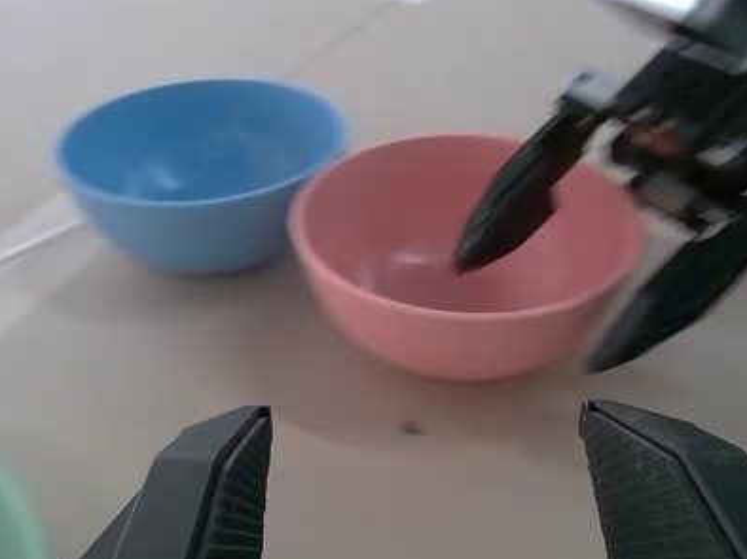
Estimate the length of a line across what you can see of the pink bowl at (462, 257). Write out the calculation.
Actual span ~ 12.2 cm
Edges: (300, 257), (639, 257)
Apparent span = 639 - 300 = 339 px
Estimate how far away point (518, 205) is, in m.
0.30
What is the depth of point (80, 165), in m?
0.36
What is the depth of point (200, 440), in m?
0.09
